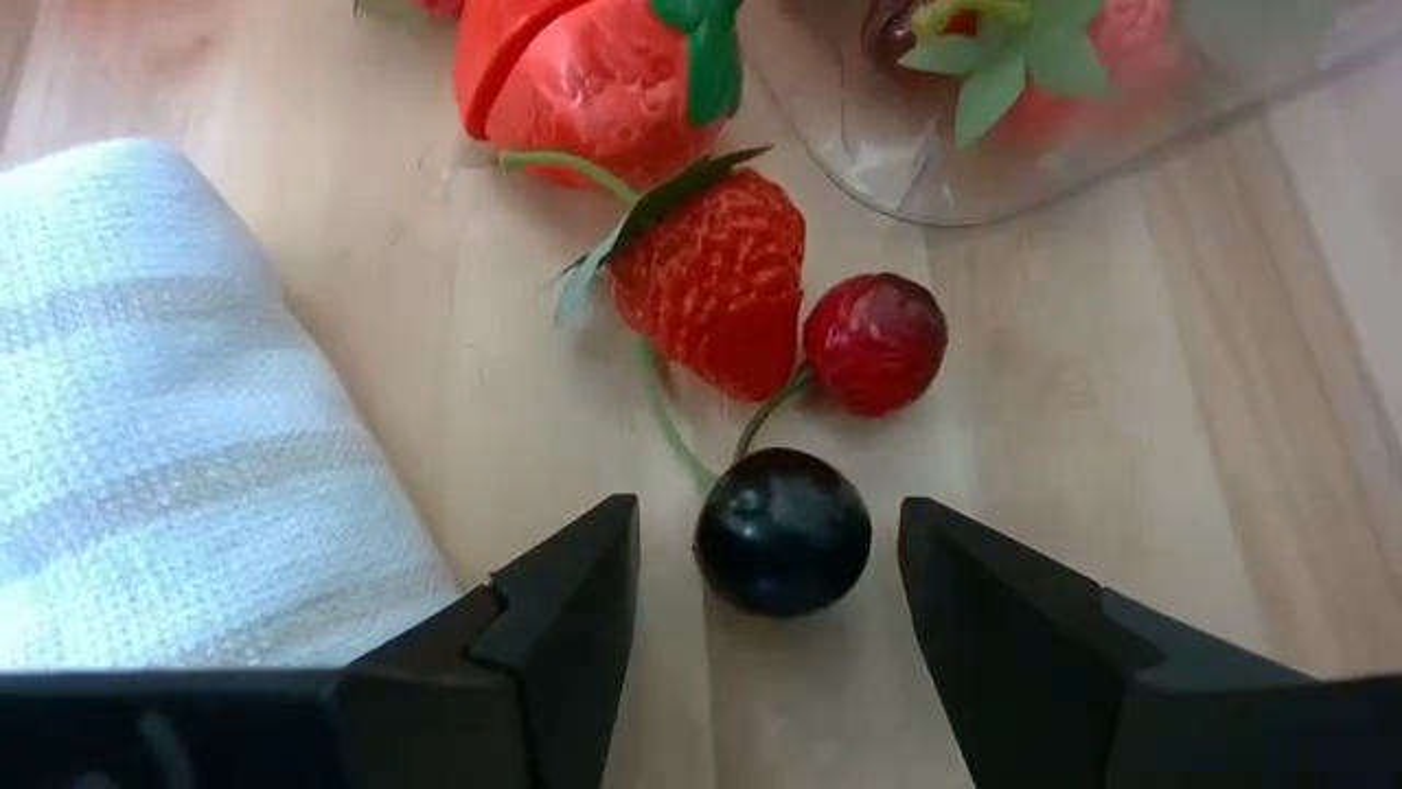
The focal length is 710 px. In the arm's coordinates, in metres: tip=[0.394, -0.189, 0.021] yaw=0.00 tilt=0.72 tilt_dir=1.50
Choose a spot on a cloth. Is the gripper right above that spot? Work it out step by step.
Cloth: at (215, 544)
Where the gripper would land: (772, 525)
Error right in the image ≈ -0.072 m
Error up in the image ≈ -0.007 m
Image right, in the arm's axes = (cos(yaw), sin(yaw)) = (cos(0.00), sin(0.00)) = (1.000, 0.000)
Image up, in the arm's axes = (-sin(yaw), cos(yaw)) = (0.000, 1.000)
Move = error right · image right + error up · image up = -0.072 · (1.000, 0.000) + (-0.007) · (0.000, 1.000) = (-0.072, -0.007) m
Goal = tip + move = (0.394, -0.189) + (-0.072, -0.007) = (0.322, -0.196) m
Length of the move = √((-0.072)² + (-0.007)²) = 0.072 m
Lined up (within 0.02 m)? 0.072 ≥ 0.02, so no
